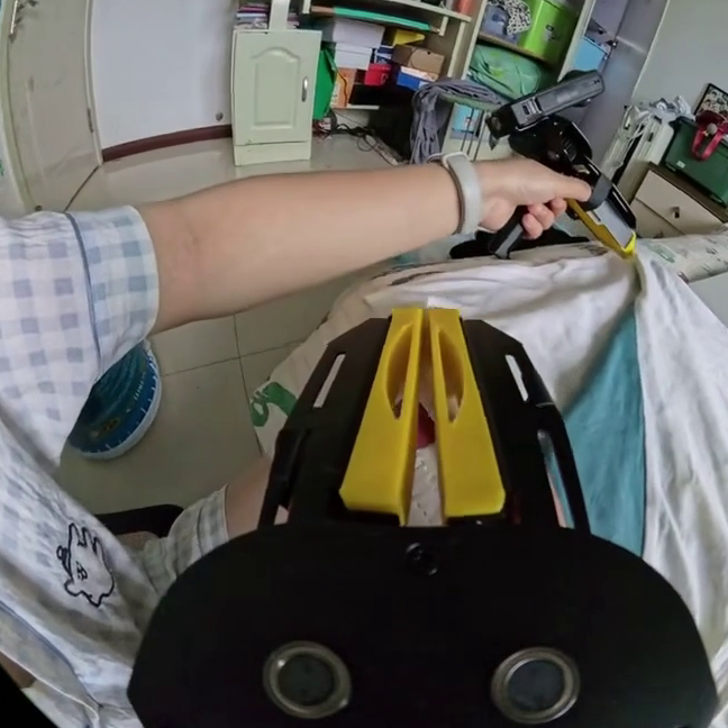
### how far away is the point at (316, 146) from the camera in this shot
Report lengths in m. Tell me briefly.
The camera sees the point at (316, 146) at a depth of 1.67 meters.

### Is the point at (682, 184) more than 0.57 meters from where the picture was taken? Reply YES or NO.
YES

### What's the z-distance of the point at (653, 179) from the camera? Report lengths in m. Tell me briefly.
The point at (653, 179) lies at roughly 1.05 meters from the camera.

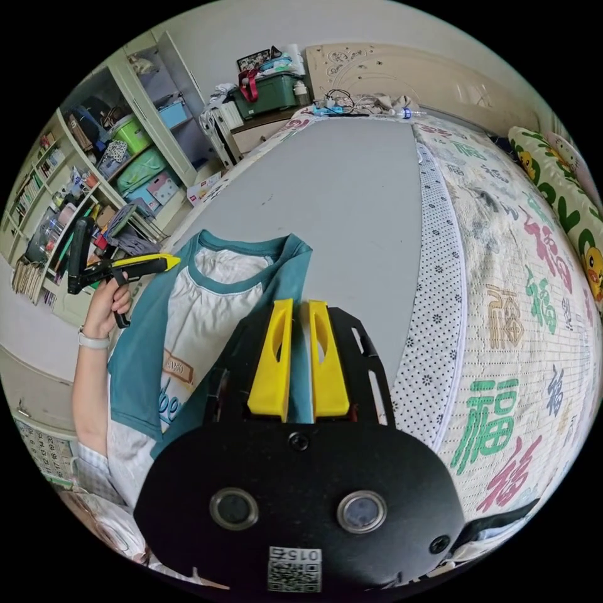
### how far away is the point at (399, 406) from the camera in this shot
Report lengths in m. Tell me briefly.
The camera sees the point at (399, 406) at a depth of 0.14 meters.

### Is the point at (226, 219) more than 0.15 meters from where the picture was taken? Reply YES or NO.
YES

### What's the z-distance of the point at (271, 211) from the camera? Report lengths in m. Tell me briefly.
The point at (271, 211) lies at roughly 0.30 meters from the camera.

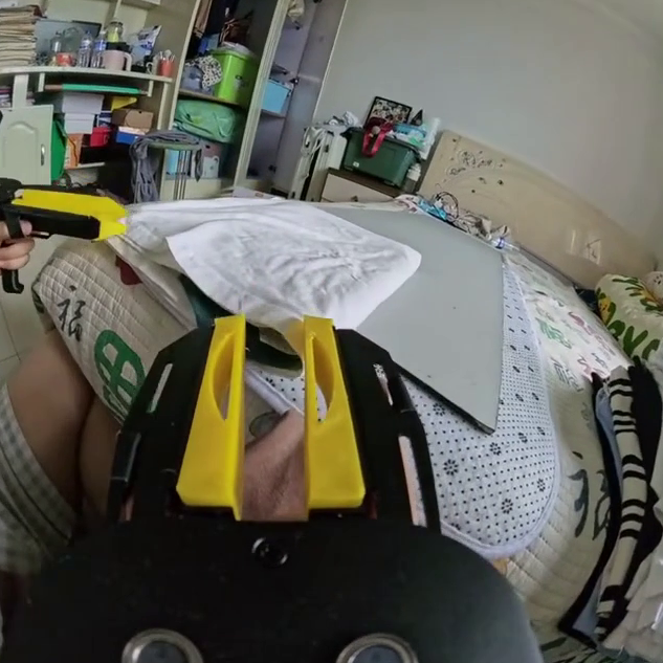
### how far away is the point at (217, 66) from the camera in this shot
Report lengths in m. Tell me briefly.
The camera sees the point at (217, 66) at a depth of 1.63 meters.

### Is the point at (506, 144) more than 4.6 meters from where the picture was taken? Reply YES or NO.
NO

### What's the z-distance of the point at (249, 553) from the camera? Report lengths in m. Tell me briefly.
The point at (249, 553) lies at roughly 0.04 meters from the camera.

